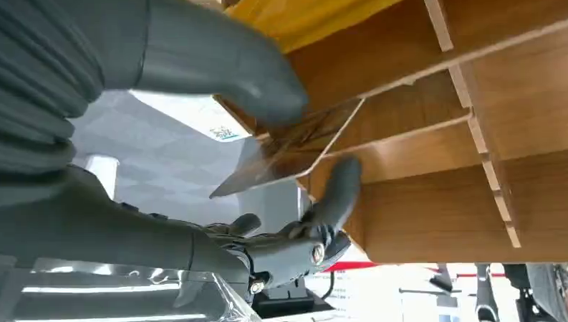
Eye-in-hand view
what is distance of pixel (362, 215) to the camera approximately 24.3 centimeters
Looking at this photo, would you say pixel (538, 157) is nearer to the camera than pixel (247, 198)? yes
what is distance of pixel (540, 221) to the camera approximately 17.4 centimeters
Could you check which is nearer to the camera, pixel (472, 171) or pixel (566, 108)? pixel (566, 108)
Could you estimate how far pixel (382, 242) is from the camera? approximately 22.7 centimeters
If you measured straight from pixel (472, 171) to pixel (362, 215) with a ruler, what would you get? approximately 8.2 centimeters
